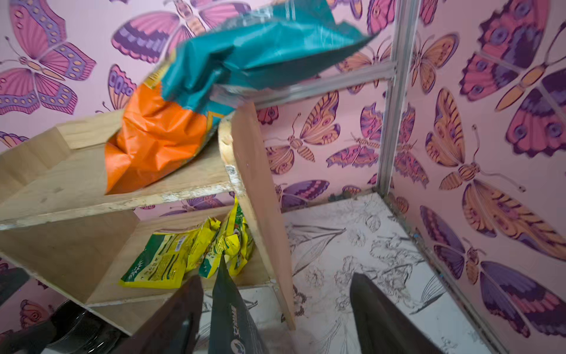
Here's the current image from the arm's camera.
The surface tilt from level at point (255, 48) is 86 deg.
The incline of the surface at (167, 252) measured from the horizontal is 20 deg.
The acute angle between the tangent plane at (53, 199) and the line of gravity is 88 deg.
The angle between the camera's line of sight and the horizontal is 37 deg.
